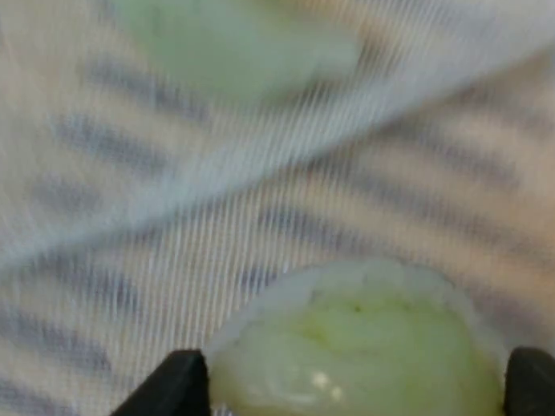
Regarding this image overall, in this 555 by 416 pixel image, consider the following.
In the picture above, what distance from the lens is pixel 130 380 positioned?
0.17 meters

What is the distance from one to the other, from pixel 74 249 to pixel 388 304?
0.285ft

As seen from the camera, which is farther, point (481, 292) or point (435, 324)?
point (481, 292)

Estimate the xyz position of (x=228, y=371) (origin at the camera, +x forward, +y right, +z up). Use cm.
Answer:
(11.6, -0.8, -2.6)

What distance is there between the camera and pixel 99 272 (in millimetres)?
172

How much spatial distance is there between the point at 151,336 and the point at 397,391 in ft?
0.27

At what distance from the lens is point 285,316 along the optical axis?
0.380ft

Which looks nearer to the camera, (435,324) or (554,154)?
(435,324)

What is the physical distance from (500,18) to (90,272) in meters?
0.11

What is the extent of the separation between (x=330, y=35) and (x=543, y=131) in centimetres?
5.7

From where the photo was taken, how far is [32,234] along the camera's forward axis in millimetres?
173

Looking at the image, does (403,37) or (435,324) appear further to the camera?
(403,37)

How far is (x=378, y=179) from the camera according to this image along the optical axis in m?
0.17

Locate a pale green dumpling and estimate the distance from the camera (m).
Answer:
[365, 364], 0.106 m

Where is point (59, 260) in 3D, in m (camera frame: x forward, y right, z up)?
(0.172, -0.050, -0.012)

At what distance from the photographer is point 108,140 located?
0.17 metres

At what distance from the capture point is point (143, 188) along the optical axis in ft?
0.57

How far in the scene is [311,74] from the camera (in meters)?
0.17
